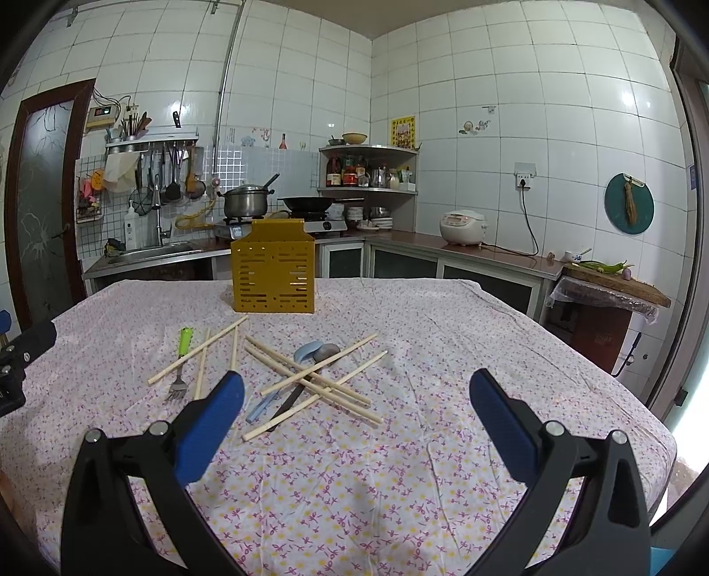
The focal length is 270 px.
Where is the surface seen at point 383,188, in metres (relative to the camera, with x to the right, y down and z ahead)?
(0.200, -0.739, 1.860)

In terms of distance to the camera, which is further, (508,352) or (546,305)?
(546,305)

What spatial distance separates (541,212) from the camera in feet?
4.242

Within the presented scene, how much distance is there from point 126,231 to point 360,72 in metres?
2.251

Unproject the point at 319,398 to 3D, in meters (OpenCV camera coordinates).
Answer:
(-0.038, 0.113, 0.269)

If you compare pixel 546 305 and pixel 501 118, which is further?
pixel 501 118

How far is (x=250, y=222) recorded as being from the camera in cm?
132.9

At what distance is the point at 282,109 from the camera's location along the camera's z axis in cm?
157.1

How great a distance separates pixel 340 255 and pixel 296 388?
1300mm

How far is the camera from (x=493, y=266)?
1.072 metres

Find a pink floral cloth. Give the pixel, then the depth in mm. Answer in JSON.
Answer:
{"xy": [442, 354], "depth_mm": 359}

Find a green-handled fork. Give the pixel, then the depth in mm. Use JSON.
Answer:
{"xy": [185, 341], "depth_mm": 337}

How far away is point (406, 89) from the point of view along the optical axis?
69.05 inches

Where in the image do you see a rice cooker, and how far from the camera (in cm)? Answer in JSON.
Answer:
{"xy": [463, 227], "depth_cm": 136.6}

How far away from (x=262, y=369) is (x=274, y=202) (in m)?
1.674

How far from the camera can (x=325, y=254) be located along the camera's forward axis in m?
1.466

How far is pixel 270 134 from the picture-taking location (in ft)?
5.186

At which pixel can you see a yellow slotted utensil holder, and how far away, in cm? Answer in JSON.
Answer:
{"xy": [273, 269], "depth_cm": 45.9}

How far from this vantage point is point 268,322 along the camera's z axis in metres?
0.433

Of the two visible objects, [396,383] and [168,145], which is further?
[168,145]

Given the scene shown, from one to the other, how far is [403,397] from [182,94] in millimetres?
1898
